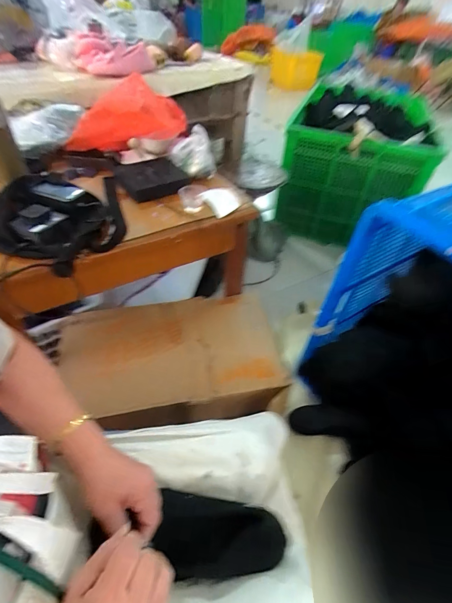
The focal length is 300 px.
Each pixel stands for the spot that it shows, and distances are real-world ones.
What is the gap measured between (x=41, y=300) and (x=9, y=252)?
0.102 m

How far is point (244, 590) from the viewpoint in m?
0.374

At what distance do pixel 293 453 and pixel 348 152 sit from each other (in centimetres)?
116.8

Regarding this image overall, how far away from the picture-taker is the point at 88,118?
854 millimetres

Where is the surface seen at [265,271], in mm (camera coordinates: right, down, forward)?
(179, -135, 1384)

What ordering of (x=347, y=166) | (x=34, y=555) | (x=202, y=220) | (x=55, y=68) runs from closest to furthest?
(x=34, y=555) < (x=202, y=220) < (x=55, y=68) < (x=347, y=166)

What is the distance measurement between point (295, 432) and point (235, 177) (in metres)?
0.886

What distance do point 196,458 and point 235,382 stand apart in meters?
0.280

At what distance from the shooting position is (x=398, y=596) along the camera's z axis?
2.186 feet

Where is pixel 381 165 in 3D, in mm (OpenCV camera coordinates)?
(654, -572, 1276)

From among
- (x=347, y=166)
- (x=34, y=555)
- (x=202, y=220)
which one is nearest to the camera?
(x=34, y=555)

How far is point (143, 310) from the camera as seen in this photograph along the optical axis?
849 millimetres

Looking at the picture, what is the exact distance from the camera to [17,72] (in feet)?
3.188

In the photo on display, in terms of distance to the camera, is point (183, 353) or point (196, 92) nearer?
point (183, 353)

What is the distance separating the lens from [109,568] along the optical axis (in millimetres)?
276

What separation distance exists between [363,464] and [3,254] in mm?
965

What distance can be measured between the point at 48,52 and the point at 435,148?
57.20 inches

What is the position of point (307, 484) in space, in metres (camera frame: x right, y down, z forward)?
(0.228, 0.513, 0.852)

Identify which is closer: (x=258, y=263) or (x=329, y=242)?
(x=258, y=263)

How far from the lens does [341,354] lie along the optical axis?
92.8cm

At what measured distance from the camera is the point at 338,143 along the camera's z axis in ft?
4.118

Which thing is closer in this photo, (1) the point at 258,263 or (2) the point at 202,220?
(2) the point at 202,220

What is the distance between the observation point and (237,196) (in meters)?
0.720
